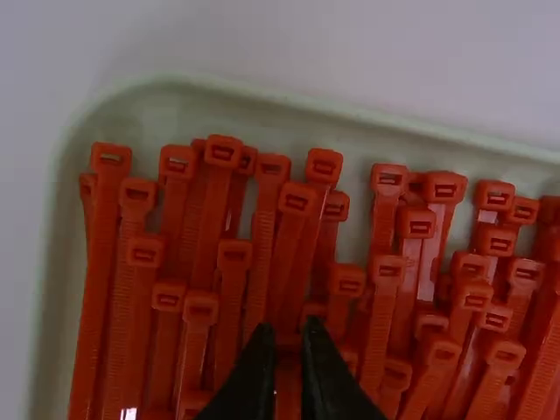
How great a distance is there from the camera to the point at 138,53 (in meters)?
0.098

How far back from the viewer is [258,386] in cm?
6.1

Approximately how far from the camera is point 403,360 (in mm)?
102

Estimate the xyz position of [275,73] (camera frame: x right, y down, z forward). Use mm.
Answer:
(-4, -41, 100)

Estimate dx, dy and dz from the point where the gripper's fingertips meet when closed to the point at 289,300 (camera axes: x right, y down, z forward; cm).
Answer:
(0.0, -0.9, 0.4)

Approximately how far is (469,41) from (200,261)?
10.4 cm

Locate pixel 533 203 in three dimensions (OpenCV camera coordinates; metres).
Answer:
(0.073, -0.003, 0.101)

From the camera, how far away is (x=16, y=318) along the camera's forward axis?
0.341 ft

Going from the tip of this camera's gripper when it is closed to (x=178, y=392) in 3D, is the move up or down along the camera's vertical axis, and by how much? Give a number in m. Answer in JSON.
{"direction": "down", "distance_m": 0.018}

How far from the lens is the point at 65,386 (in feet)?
0.336

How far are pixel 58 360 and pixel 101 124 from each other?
71mm

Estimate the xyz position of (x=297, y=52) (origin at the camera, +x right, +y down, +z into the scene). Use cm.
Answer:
(0.3, -4.8, 10.0)

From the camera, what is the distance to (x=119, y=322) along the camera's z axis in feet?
0.320

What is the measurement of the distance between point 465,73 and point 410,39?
2.0 centimetres

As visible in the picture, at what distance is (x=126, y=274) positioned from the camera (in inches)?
3.78

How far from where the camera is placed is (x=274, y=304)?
3.89 inches

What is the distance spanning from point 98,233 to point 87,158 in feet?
0.069

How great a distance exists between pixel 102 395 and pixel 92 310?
2.7 centimetres

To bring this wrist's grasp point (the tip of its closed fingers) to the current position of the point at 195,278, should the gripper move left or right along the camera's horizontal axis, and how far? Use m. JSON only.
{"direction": "left", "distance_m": 0.027}

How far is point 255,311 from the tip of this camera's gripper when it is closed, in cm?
1.2

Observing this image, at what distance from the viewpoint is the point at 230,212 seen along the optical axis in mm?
98

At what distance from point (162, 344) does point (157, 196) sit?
43mm
